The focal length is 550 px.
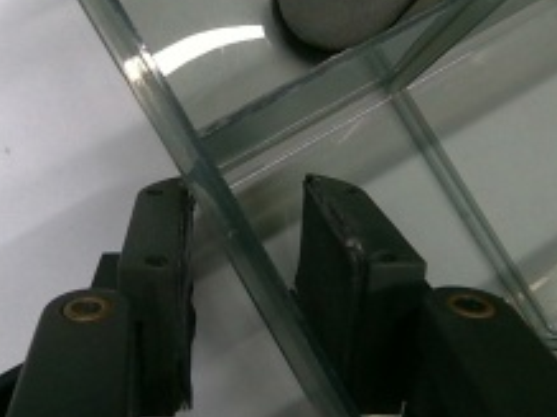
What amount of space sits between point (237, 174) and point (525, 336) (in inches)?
2.47

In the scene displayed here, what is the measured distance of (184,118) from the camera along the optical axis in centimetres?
6.5

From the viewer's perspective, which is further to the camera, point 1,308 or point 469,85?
point 469,85

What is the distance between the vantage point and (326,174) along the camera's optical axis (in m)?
0.12

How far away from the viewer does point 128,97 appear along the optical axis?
0.371ft

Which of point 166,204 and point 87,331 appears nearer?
point 87,331

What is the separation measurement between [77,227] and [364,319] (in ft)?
0.20

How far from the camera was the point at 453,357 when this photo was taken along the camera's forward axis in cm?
6.4

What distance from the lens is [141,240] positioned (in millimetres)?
77

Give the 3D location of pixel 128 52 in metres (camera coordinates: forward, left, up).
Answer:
(0.077, 0.021, 0.022)

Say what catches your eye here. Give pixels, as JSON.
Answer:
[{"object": "clear organizer box", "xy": [273, 291]}]

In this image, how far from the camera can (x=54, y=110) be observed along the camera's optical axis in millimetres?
110

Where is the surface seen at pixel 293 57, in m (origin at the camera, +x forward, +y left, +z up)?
(0.119, -0.003, 0.032)

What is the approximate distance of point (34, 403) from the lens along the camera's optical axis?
0.173 feet

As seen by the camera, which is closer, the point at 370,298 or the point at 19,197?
the point at 370,298

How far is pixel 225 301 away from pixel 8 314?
1.69 inches

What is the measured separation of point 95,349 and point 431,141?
3.38 inches

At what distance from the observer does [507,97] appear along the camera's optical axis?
0.414 feet
